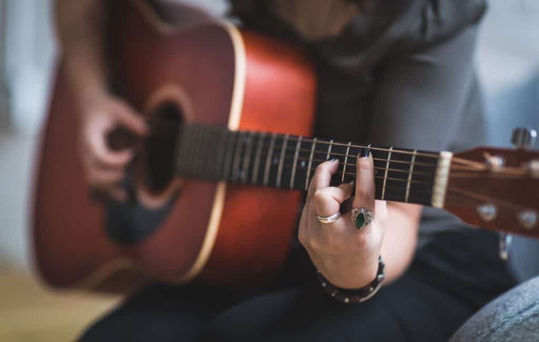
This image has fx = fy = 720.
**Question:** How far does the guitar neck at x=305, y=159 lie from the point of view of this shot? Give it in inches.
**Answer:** roughly 30.4 inches

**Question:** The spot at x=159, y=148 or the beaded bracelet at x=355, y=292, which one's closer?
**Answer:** the beaded bracelet at x=355, y=292

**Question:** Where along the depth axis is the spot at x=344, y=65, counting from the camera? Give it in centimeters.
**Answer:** roughly 99.4 centimeters

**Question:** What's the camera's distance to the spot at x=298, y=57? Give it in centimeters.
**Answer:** roughly 104.5 centimeters

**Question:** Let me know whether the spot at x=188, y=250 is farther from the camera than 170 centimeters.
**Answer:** no

